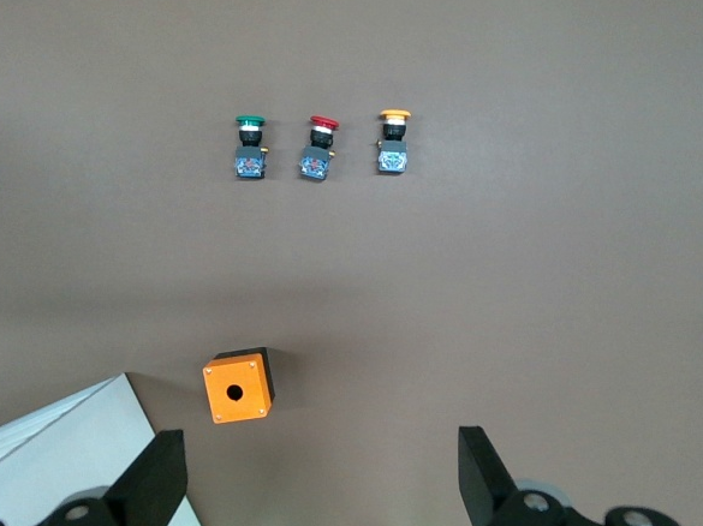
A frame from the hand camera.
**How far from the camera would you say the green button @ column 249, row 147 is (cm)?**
59.8 cm

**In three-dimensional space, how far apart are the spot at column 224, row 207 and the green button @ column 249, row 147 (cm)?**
9.3 cm

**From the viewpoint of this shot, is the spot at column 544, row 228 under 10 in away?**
Nope

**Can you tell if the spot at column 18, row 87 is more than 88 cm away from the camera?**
Nope

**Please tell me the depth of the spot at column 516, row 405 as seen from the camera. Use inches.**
26.0 in

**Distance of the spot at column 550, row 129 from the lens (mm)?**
612 mm

